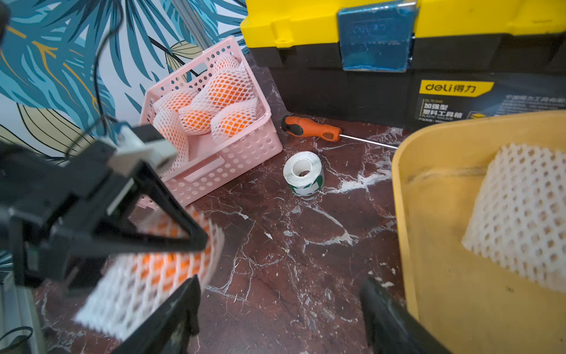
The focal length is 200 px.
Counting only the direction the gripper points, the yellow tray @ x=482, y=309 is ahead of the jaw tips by 0.039 meters.
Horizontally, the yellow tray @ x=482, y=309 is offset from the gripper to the right.
